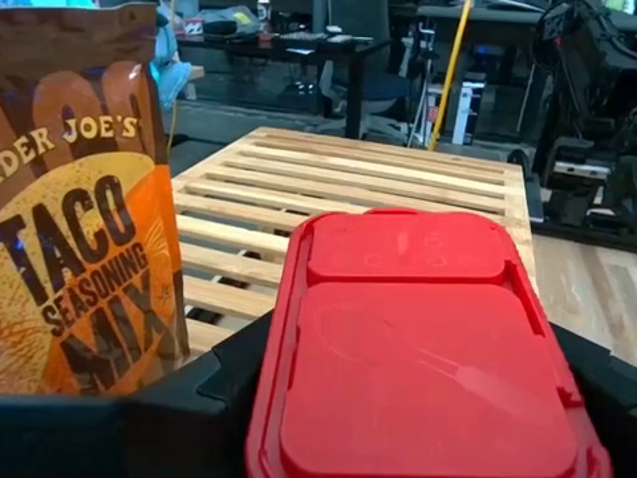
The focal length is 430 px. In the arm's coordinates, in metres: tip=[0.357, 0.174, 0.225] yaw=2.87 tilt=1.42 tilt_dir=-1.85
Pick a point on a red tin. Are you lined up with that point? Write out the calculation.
Red tin: pixel (427, 352)
Going straight down, the gripper lands at: (370, 460)
Offset right in the image ~ 0.001 m
Offset up in the image ~ -0.038 m, ignoring height (the point only appears above the landing spot because of the viewpoint)
Image right, in the arm's axes = (cos(yaw), sin(yaw)) = (cos(2.87), sin(2.87)) = (-0.963, 0.268)
Image up, in the arm's axes = (-sin(yaw), cos(yaw)) = (-0.268, -0.963)
Move = offset right * image right + offset up * image up = 0.001 * (-0.963, 0.268) + (-0.038) * (-0.268, -0.963) = (0.009, 0.037) m
Target = tip + move = (0.357, 0.174) + (0.009, 0.037) = (0.366, 0.211) m
Distance to move = sqrt(0.009**2 + 0.037**2) = 0.038 m
Lined up (within 0.02 m)? 0.038 >= 0.02, so no
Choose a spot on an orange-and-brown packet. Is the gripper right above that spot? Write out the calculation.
Orange-and-brown packet: pixel (43, 211)
Going straight down, the gripper lands at: (370, 460)
Offset right in the image ~ -0.080 m
Offset up in the image ~ 0.001 m
Image right, in the arm's axes = (cos(yaw), sin(yaw)) = (cos(2.87), sin(2.87)) = (-0.963, 0.268)
Image up, in the arm's axes = (-sin(yaw), cos(yaw)) = (-0.268, -0.963)
Move = offset right * image right + offset up * image up = -0.080 * (-0.963, 0.268) + 0.001 * (-0.268, -0.963) = (0.077, -0.022) m
Target = tip + move = (0.357, 0.174) + (0.077, -0.022) = (0.434, 0.152) m
Distance to move = sqrt(0.077**2 + (-0.022)**2) = 0.080 m
Lined up (within 0.02 m)? 0.080 >= 0.02, so no
